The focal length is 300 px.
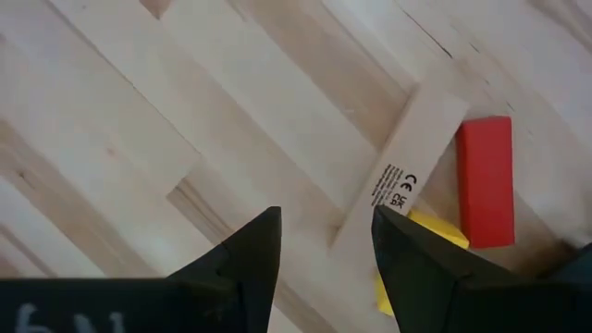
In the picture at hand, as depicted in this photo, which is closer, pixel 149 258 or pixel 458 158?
pixel 458 158

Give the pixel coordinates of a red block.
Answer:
(486, 180)

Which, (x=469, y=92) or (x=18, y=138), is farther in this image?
(x=18, y=138)

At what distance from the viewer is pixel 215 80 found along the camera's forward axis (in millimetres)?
193

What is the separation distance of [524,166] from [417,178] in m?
0.07

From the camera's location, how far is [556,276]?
172 millimetres

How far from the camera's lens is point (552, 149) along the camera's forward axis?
0.17 meters

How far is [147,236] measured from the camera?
225 millimetres

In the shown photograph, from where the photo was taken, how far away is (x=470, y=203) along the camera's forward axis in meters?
0.17

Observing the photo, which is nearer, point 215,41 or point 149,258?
point 215,41

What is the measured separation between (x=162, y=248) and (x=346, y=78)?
0.593ft

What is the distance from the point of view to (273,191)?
0.667ft

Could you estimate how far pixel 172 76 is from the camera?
0.20 metres

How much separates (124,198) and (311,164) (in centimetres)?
14.2

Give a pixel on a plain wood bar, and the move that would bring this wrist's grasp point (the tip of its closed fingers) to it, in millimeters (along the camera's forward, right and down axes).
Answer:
(407, 171), offset (66, 53, -18)

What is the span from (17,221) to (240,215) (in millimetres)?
189

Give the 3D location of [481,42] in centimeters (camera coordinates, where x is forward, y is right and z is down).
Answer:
(16.7, 10.3, -7.2)

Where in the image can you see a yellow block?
[443,228]

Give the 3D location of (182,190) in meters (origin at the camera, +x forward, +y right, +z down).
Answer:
(0.213, -0.083, 0.014)

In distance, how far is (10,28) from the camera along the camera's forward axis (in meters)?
0.20
